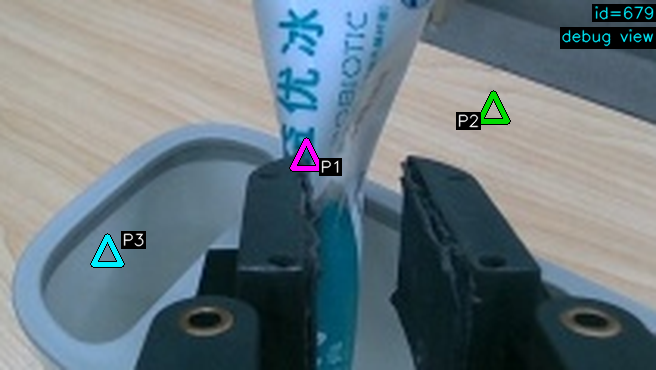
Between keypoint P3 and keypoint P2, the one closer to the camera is keypoint P3.
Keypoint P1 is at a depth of ten centimetres.
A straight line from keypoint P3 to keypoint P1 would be nine centimetres long.
